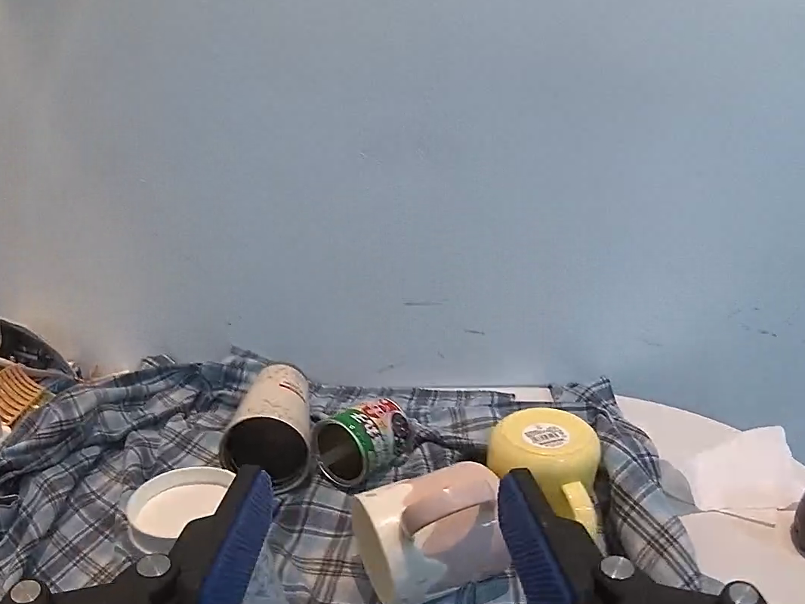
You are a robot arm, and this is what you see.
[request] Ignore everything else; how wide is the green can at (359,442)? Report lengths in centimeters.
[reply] 6.1 centimeters
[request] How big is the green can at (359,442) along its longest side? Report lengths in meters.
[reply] 0.096 meters
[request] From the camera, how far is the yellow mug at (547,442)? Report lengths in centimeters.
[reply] 30.6 centimeters
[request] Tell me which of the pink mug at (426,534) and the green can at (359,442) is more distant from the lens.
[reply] the green can
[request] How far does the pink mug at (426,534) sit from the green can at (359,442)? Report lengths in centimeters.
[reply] 14.4 centimeters
